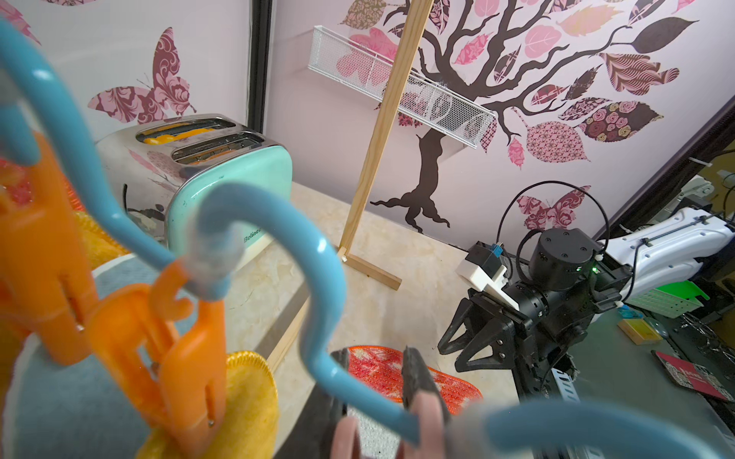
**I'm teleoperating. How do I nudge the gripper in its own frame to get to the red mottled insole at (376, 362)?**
1.0 centimetres to the right, then 28.8 centimetres down, then 20.8 centimetres forward

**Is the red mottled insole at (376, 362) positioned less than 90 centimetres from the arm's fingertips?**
yes

